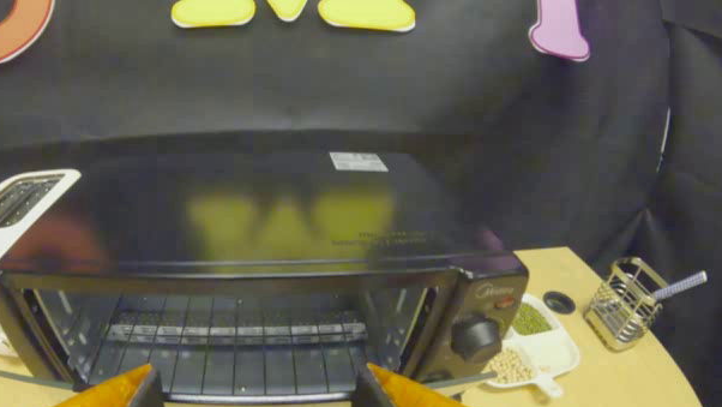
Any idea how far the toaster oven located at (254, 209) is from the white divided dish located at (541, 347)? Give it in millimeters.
372 mm
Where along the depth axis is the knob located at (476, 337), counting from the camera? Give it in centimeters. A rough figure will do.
23 cm
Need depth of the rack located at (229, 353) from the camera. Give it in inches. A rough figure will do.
12 in
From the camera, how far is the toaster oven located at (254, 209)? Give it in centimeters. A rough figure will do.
25 cm
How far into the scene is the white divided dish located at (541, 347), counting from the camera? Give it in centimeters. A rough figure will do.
39 cm
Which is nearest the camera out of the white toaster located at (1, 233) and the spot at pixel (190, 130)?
the white toaster located at (1, 233)
